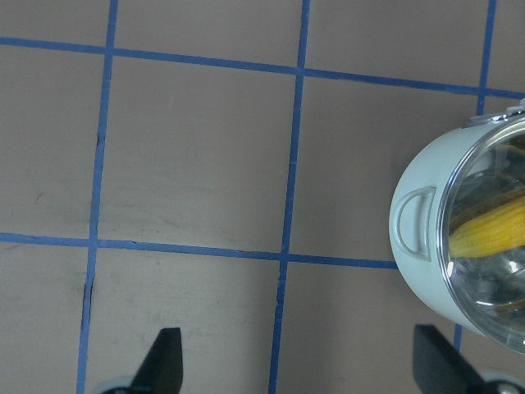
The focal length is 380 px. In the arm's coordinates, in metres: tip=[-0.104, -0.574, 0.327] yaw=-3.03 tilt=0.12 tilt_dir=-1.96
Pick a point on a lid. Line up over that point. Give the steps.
Lid: pixel (481, 208)
Going straight down, the gripper lands at: (260, 243)
Error right in the image ≈ 0.260 m
Error up in the image ≈ 0.041 m
Image right, in the arm's axes = (cos(yaw), sin(yaw)) = (cos(-3.03), sin(-3.03)) = (-0.994, -0.111)
Image up, in the arm's axes = (-sin(yaw), cos(yaw)) = (0.111, -0.994)
Move = error right × image right + error up × image up = 0.260 × (-0.994, -0.111) + 0.041 × (0.111, -0.994) = (-0.254, -0.070) m
Target = tip + move = (-0.104, -0.574) + (-0.254, -0.070) = (-0.358, -0.644) m
Length of the move = √((-0.254)² + (-0.070)²) = 0.263 m
Lined up before moving (within 0.02 m)? 0.263 ≥ 0.02, so no
